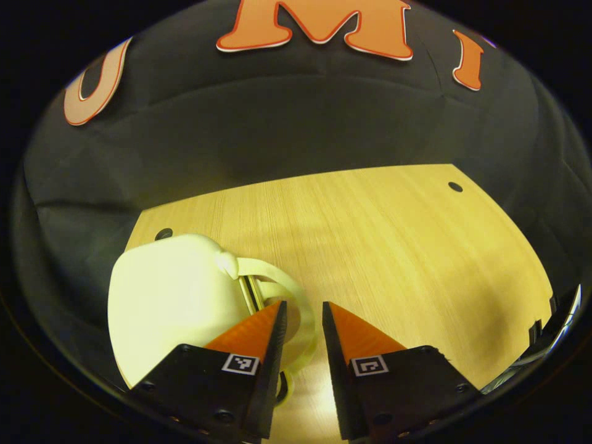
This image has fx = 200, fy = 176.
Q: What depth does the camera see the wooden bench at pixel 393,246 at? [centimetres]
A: 41.6 centimetres
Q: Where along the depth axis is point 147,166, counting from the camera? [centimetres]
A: 34.9 centimetres
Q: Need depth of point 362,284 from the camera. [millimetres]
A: 363 millimetres
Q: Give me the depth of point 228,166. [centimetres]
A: 43.9 centimetres
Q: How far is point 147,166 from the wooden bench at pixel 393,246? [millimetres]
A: 617 millimetres
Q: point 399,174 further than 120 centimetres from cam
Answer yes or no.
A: no
